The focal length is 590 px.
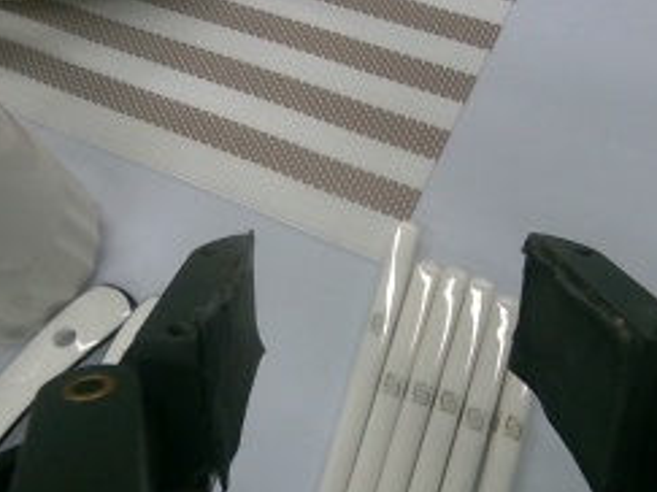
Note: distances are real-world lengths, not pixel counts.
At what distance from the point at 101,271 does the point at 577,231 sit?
143mm

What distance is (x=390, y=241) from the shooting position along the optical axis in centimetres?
17.0

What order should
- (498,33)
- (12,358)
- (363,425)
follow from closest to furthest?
1. (363,425)
2. (12,358)
3. (498,33)

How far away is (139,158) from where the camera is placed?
7.67 inches

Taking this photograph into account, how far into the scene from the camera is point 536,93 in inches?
7.33

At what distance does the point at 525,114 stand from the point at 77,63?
15.9 centimetres

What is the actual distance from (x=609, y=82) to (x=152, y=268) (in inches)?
6.09

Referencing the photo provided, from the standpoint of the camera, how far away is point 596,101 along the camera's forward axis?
0.183 meters

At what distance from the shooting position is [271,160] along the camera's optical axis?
188 mm

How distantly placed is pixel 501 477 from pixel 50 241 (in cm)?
13.2

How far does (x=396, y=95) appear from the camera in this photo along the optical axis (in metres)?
0.192

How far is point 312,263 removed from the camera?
0.174 metres

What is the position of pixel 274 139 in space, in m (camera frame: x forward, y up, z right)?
(0.191, 0.035, -0.018)

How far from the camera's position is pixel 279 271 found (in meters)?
0.174

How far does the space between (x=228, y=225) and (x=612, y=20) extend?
0.144 m

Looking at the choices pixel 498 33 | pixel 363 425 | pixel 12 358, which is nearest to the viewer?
pixel 363 425

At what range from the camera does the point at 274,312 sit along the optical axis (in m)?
0.170

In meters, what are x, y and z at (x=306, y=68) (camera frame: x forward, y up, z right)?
(0.200, 0.061, -0.007)

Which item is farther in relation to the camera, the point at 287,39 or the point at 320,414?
the point at 287,39

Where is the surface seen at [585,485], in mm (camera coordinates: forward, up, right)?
(144, -59, 63)

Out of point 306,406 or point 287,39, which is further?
point 287,39

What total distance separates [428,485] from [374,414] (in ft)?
0.070

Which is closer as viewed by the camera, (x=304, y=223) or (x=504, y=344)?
(x=504, y=344)
